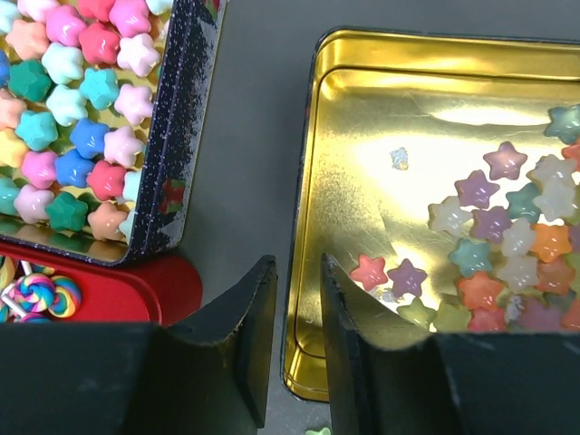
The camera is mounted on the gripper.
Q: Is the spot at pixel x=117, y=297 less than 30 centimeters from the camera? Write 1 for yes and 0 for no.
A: 1
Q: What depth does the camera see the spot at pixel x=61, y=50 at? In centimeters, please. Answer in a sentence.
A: The spot at pixel x=61, y=50 sits about 20.7 centimeters away.
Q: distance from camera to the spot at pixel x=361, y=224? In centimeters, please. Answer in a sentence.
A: It's about 20.2 centimeters away.
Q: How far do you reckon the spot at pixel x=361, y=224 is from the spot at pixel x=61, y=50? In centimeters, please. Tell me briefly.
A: roughly 20.4 centimeters
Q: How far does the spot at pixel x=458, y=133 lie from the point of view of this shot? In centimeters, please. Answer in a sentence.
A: It's 19.3 centimeters away.
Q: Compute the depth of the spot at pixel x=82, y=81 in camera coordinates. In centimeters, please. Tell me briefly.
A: Maybe 21.3 centimeters.
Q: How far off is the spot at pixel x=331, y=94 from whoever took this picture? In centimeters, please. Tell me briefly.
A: 19.8 centimeters or so.
